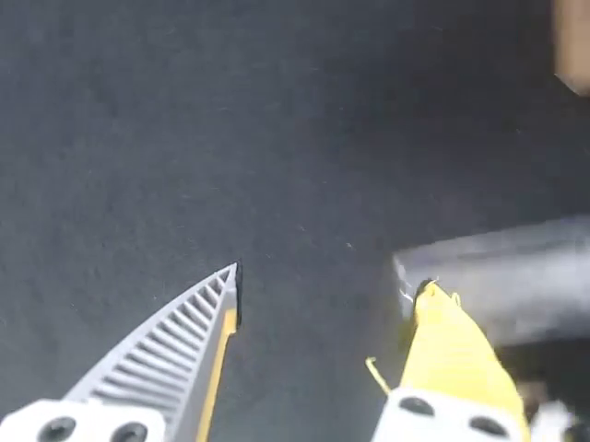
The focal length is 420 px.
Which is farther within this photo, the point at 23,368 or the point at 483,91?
the point at 23,368

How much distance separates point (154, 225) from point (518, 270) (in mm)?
175

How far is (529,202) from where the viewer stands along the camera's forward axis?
183 millimetres

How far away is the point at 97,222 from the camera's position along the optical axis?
0.22 metres

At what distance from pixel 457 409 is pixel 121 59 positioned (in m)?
0.19

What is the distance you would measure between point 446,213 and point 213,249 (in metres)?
0.11

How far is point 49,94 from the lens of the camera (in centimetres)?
20.2

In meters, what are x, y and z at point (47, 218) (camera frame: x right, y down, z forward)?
(-0.124, 0.002, 0.221)

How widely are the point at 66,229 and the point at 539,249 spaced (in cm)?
23.0

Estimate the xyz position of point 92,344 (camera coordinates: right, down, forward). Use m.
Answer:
(-0.109, 0.074, 0.239)

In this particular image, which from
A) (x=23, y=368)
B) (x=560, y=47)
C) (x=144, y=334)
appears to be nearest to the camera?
(x=144, y=334)

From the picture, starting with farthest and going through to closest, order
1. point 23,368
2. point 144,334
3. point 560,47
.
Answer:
point 23,368, point 560,47, point 144,334

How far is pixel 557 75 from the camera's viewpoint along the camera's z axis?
0.17 m

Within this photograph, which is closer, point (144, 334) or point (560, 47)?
point (144, 334)

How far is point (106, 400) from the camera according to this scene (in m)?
0.08

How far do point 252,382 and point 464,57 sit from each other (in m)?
0.19

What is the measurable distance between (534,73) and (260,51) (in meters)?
0.11

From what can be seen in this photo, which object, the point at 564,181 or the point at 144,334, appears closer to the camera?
the point at 144,334

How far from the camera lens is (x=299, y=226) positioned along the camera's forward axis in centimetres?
20.2

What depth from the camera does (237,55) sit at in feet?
0.61

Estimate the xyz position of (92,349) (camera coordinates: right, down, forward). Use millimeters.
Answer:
(-109, 77, 240)

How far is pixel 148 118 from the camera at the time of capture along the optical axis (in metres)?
0.20

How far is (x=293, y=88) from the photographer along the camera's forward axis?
18.5cm
